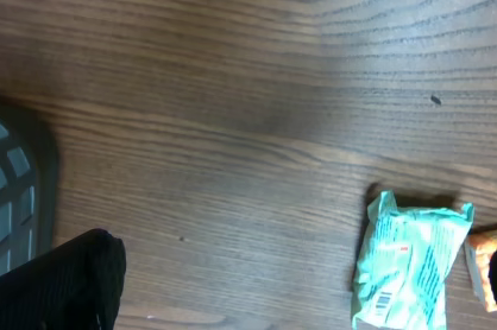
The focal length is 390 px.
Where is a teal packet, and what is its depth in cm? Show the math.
Position in the image: (414, 239)
Opposite edges: (359, 255), (447, 272)
Apparent size = sqrt((447 - 359)^2 + (272 - 255)^2) = 90 px
Actual size: about 6.3 cm
Depth = focal length * actual size / apparent size = 390 * 6.3 / 90 = 27.3 cm
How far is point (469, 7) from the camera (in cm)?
25.8
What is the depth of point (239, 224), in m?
0.30
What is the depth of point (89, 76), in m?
0.27
